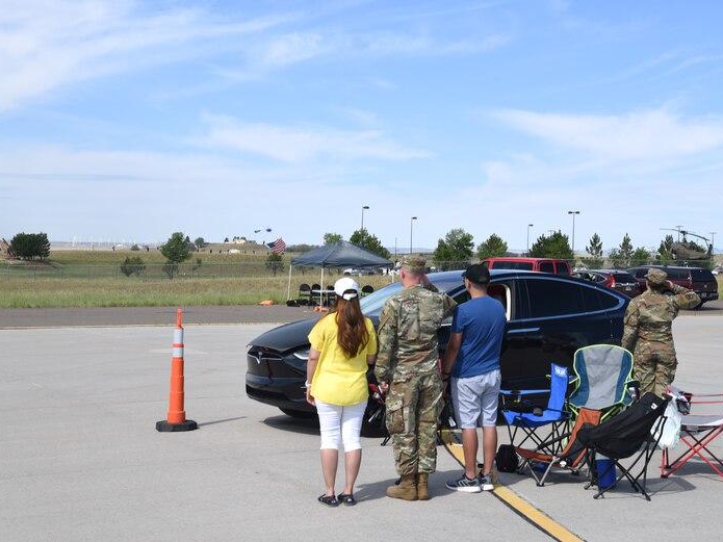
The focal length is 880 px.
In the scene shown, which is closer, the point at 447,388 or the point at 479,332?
the point at 479,332

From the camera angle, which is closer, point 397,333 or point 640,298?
point 397,333

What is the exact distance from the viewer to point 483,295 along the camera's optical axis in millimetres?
6735

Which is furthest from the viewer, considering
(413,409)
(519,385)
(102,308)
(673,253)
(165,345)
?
(673,253)

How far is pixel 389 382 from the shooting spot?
21.2 feet

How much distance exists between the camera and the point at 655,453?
8.55 m

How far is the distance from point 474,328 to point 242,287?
43.1 metres

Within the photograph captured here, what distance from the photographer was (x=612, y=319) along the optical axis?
10428mm

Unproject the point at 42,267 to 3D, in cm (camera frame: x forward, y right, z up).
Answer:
(6602, -2399, 23)

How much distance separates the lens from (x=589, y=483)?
23.5 ft

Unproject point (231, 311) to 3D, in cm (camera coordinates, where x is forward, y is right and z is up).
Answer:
(2940, -434, -135)

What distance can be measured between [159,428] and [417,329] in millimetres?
3885

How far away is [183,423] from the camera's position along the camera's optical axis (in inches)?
358

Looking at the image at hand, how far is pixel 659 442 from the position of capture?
685 centimetres

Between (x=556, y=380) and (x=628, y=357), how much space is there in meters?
0.72

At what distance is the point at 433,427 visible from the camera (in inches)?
252

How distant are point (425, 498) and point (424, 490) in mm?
77

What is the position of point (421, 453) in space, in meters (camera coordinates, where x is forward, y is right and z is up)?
(6.40, 0.44, -1.32)

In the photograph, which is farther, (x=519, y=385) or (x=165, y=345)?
(x=165, y=345)

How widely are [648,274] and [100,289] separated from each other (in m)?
40.1

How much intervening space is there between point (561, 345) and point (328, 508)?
4367 millimetres

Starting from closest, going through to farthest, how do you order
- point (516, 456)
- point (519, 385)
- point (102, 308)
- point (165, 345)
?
point (516, 456), point (519, 385), point (165, 345), point (102, 308)

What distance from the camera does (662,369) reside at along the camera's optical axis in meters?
8.26
